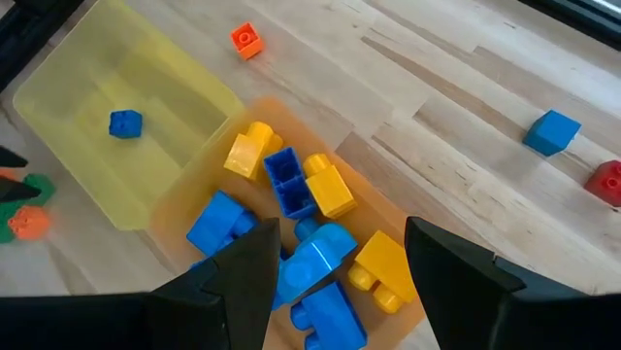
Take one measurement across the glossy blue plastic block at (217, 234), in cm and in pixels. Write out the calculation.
True size ≈ 6.3 cm
Endpoints: (204, 252), (239, 204)
Apparent size = √((239 − 204)² + (252 − 204)²) = 59 px
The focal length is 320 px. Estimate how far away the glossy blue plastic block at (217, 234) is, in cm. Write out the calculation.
Depth = focal length × true size ÷ apparent size = 320 × 6.3 ÷ 59 = 34.2 cm
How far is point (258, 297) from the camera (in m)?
0.080
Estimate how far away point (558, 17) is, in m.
0.345
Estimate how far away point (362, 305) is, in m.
0.321
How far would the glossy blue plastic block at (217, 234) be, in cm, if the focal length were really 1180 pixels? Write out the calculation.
Depth = focal length × true size ÷ apparent size = 1180 × 6.3 ÷ 59 = 126.0 cm
